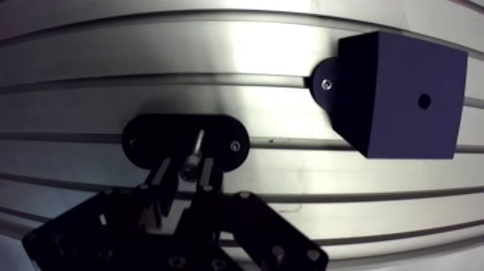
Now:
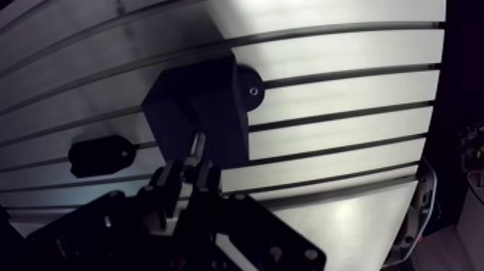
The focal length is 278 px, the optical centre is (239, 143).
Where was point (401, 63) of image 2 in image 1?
out of view
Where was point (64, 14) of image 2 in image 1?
out of view
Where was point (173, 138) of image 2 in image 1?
[400, 96]
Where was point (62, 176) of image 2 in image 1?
[84, 169]
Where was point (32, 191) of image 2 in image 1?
[18, 182]
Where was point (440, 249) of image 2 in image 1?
out of view
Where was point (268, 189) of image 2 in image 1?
[383, 239]
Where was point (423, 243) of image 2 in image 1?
out of view
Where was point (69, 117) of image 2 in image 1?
[159, 65]
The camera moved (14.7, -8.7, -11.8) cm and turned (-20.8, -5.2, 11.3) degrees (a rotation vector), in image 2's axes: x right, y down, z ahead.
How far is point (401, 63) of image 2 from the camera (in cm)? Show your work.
In image 1: out of view, so can't triangulate
Depth by eye ≈ 24.9 cm
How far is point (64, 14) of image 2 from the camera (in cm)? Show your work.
In image 1: out of view, so can't triangulate
Depth by eye ≈ 21.6 cm
